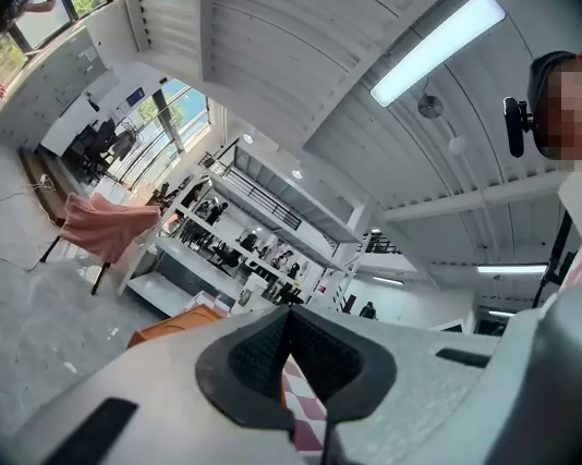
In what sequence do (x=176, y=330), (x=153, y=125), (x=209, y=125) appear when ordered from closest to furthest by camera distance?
(x=176, y=330)
(x=153, y=125)
(x=209, y=125)

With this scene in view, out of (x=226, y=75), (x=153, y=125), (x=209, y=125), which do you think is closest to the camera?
(x=226, y=75)

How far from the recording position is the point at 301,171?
24.642 ft

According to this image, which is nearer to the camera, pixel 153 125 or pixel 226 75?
pixel 226 75

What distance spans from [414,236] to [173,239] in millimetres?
4095

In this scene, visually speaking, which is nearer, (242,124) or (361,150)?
(361,150)

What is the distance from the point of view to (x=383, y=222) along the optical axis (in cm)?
282.6

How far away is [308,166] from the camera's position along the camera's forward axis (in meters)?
2.480

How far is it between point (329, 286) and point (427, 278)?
3.124 metres

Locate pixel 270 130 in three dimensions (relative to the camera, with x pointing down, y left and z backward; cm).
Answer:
(-158.1, 30.5, -226.8)

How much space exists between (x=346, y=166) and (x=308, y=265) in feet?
10.553

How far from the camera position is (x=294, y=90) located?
169.8 centimetres

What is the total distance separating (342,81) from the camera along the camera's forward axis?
132.0 cm

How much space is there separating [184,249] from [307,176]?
6826 millimetres

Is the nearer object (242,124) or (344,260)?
(344,260)

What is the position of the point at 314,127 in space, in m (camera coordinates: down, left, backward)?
(-1.355, -0.312, -1.902)

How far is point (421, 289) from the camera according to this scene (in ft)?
13.156

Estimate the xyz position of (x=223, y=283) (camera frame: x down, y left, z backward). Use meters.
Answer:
(0.521, 0.669, -1.553)

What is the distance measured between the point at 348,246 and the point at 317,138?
5.576 feet

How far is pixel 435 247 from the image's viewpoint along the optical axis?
2.780 meters

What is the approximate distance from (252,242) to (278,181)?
189.9 cm

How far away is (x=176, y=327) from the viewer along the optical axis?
0.236 m

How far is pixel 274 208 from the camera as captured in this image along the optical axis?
7.653 metres
